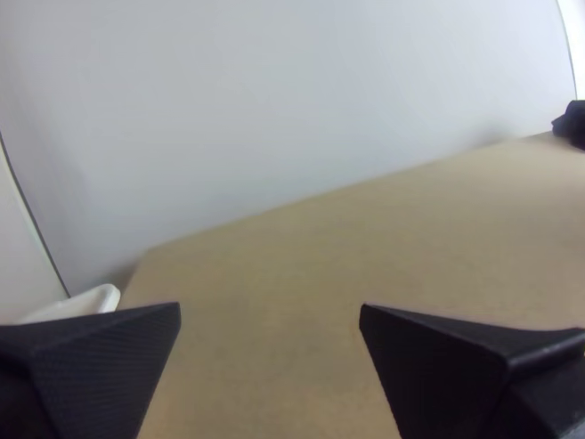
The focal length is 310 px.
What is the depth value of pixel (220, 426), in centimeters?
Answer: approximately 17 centimeters
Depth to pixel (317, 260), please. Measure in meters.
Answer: approximately 0.33 meters
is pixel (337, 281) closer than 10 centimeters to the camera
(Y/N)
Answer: N
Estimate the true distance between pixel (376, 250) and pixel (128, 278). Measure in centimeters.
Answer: approximately 64 centimeters
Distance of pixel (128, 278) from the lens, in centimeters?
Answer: approximately 70 centimeters
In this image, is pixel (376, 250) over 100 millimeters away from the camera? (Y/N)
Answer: Y
